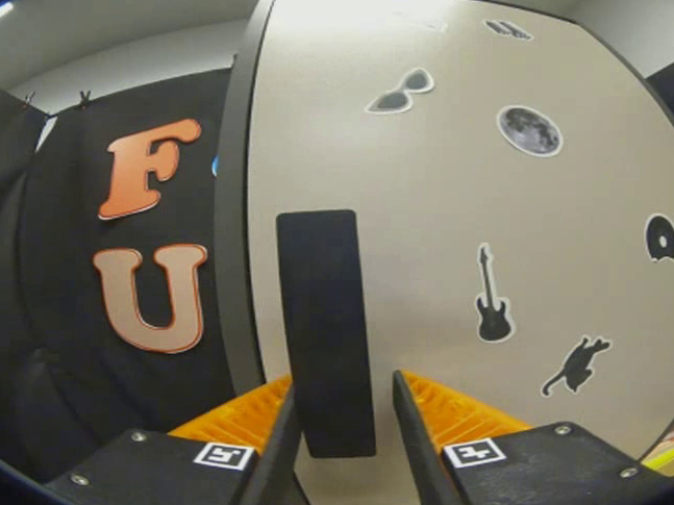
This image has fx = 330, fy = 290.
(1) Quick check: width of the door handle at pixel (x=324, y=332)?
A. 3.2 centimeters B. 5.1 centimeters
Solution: A
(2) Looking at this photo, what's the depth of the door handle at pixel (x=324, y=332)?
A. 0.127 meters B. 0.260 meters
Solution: A
